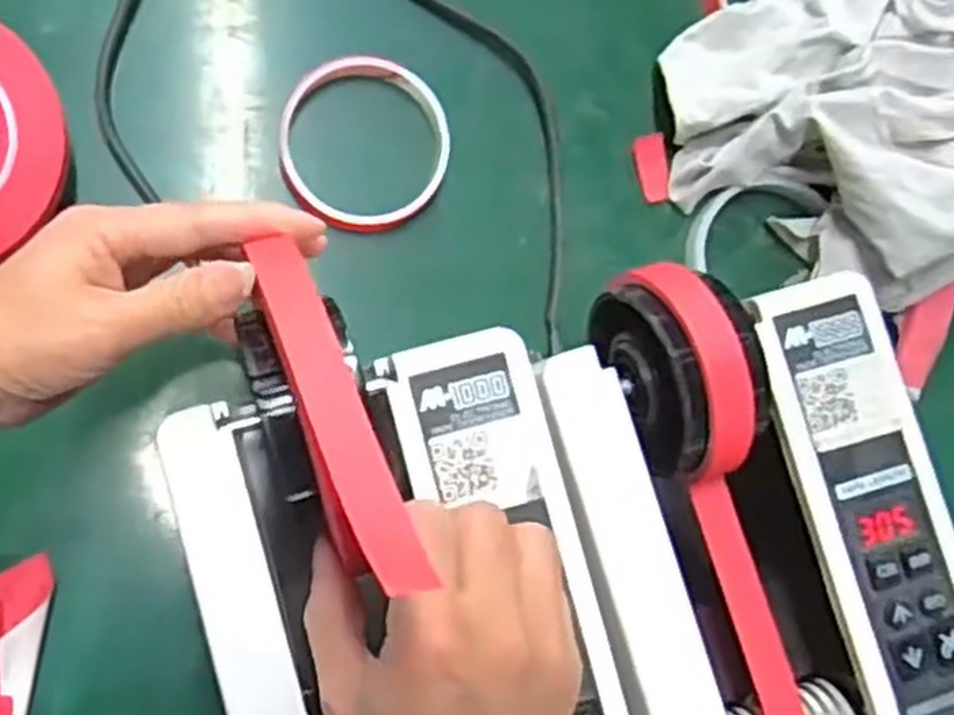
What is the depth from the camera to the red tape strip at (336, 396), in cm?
27.2
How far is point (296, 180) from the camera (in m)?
0.477
